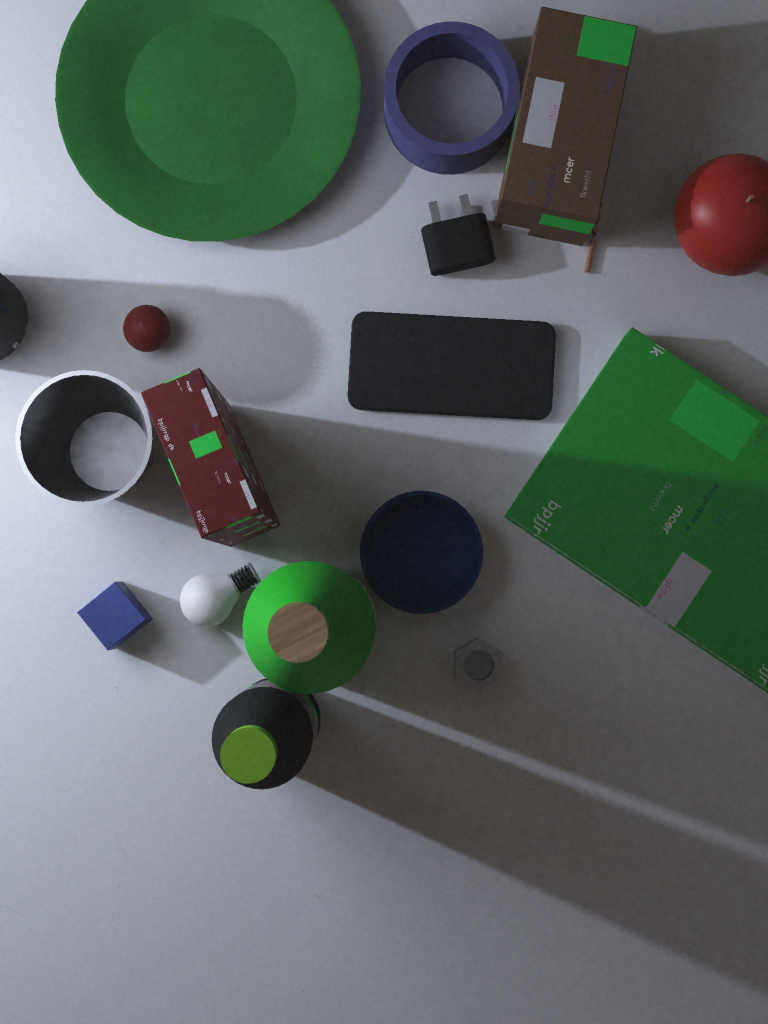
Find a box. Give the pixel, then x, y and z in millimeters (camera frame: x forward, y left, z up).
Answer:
(564, 126), at (995, -118, 252)

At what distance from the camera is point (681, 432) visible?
103.7cm

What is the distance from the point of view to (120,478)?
3.474 feet

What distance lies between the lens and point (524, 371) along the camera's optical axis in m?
1.059

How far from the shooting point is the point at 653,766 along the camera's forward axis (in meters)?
1.052

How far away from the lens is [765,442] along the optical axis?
3.402ft

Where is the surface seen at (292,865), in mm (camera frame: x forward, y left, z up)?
(1049, 63, -243)

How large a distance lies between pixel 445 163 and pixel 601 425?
209 mm

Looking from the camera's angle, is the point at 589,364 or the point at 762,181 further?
the point at 589,364

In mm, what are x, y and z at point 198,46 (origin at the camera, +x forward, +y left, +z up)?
(1075, 131, 328)

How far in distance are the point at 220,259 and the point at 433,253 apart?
0.494 ft

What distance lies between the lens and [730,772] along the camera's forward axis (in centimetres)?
105.2

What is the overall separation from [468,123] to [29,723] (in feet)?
1.706

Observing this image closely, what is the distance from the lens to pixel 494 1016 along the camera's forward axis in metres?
1.043

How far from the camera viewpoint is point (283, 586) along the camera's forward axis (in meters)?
0.847

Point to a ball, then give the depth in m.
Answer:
(146, 328), 1.036 m

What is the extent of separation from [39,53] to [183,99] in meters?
0.108
